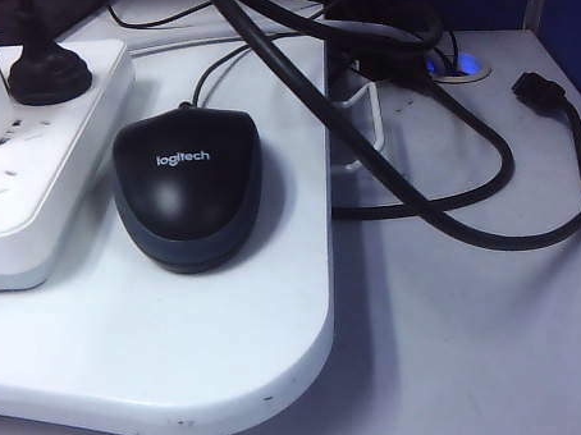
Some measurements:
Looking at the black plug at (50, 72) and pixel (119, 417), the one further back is the black plug at (50, 72).
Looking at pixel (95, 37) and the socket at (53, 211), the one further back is pixel (95, 37).
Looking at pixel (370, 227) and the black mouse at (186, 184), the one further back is pixel (370, 227).
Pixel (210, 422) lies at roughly 17 centimeters from the camera.
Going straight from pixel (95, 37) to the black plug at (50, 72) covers 18 centimeters.
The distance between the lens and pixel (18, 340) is 19 centimeters.
